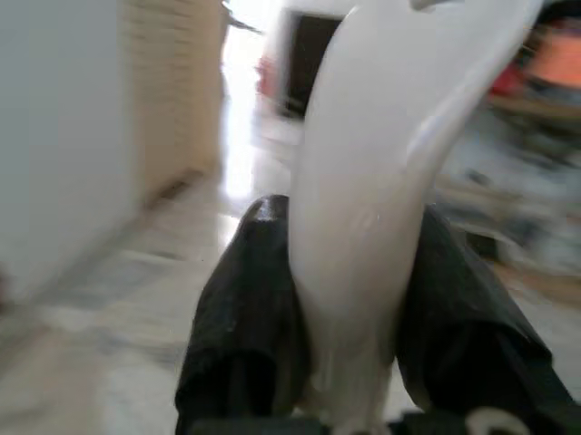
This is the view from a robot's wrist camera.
Comparing point (131,410) with point (367,399), the object at greater depth is point (131,410).
The range from the camera to point (41,43) is eighty-nine centimetres.
The camera's distance to point (84,383) comes out to eighty-eight centimetres.
In the real scene, point (133,421) and point (367,399) are separated by ninety-six centimetres, point to point.
From the lens, point (103,384) is about eighty-eight centimetres away.
